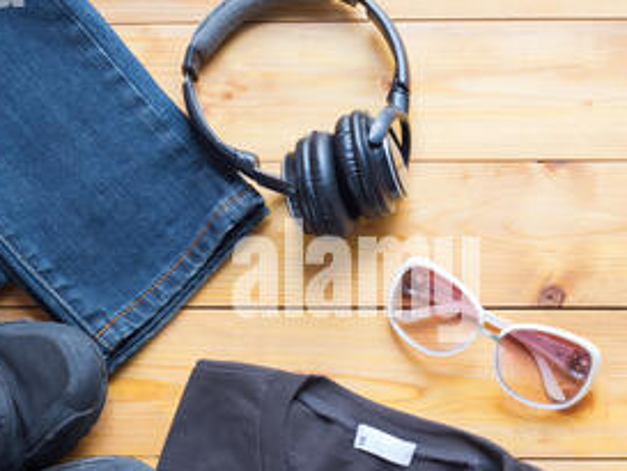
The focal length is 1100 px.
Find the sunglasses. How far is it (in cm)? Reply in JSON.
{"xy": [517, 345], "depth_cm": 75.5}
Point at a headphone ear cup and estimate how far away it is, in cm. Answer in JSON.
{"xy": [357, 164], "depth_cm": 69.8}
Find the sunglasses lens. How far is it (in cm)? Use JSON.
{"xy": [543, 366], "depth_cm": 75.1}
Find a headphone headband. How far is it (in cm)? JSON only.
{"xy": [260, 8], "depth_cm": 74.8}
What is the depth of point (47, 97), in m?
0.737
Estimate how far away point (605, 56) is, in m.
0.772
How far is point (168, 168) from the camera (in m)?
0.750
